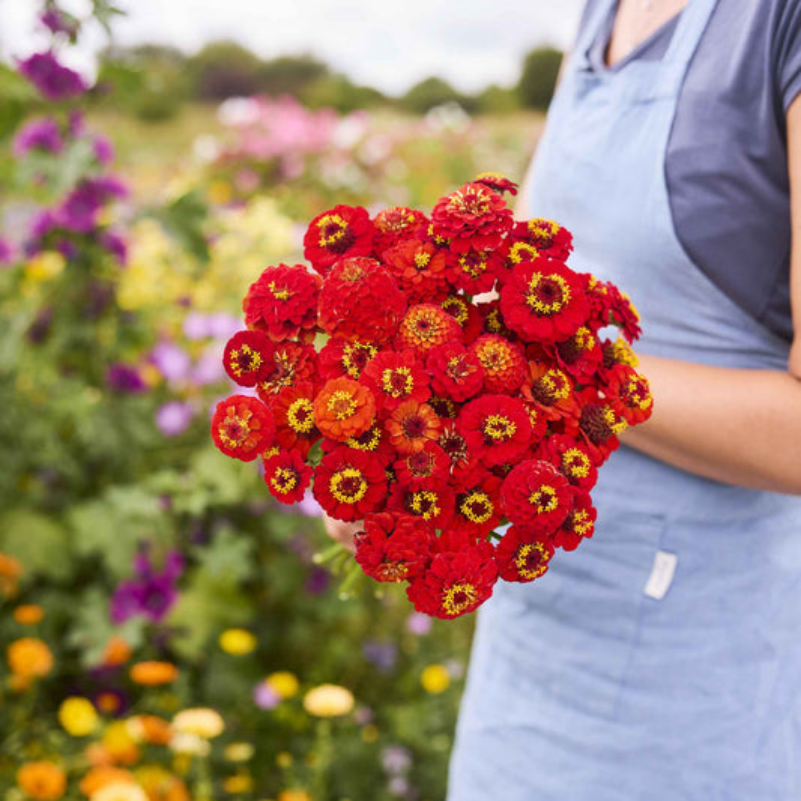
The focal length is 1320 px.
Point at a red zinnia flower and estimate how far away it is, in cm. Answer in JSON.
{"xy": [544, 301], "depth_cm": 79.4}
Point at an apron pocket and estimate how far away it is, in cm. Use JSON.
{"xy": [583, 613], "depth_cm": 104.4}
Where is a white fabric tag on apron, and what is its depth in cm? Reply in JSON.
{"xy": [660, 574], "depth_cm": 101.2}
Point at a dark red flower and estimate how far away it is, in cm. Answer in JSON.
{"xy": [454, 577], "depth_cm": 76.6}
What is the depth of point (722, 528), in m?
1.011
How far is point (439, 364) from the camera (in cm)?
77.8
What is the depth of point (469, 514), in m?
0.788
